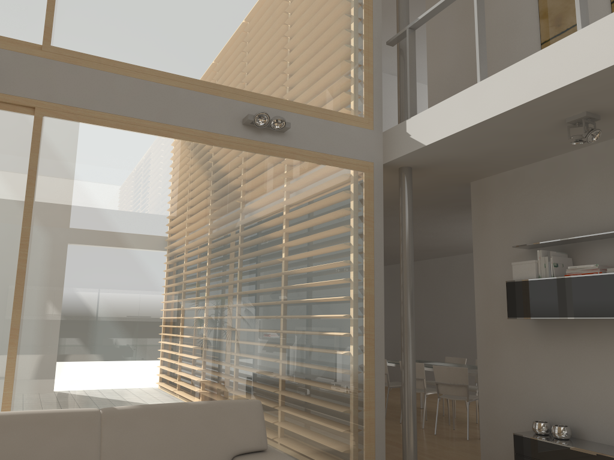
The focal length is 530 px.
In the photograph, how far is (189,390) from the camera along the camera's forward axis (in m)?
3.67

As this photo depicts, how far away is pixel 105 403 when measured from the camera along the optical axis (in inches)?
134

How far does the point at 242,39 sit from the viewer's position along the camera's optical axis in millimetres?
4271

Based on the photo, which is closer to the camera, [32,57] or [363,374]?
[32,57]

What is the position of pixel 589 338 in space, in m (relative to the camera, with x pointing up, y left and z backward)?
(-0.83, -2.14, -4.03)

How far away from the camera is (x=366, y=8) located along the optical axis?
4930 mm

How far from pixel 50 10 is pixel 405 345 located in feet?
12.1

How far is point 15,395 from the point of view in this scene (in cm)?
319

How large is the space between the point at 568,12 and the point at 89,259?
168 inches

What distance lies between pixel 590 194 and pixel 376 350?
82.3 inches

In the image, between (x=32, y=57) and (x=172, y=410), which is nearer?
(x=172, y=410)

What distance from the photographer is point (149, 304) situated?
3632mm

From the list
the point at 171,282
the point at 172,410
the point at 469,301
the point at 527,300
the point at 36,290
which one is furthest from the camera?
the point at 469,301

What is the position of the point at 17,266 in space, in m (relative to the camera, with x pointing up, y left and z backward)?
(-0.23, 1.81, -3.32)

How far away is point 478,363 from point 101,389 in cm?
333

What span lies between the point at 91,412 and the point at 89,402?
0.80m

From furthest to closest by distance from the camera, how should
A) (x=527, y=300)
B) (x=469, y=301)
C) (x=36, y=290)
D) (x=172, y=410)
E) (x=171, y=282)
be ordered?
1. (x=469, y=301)
2. (x=527, y=300)
3. (x=171, y=282)
4. (x=36, y=290)
5. (x=172, y=410)

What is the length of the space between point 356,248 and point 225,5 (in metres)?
2.23

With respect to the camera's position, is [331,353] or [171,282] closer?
[171,282]

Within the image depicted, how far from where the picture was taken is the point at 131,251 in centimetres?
363

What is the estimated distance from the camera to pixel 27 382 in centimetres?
323

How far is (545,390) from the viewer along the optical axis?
432 centimetres

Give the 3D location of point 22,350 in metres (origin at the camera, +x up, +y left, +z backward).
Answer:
(-0.74, 1.73, -3.24)
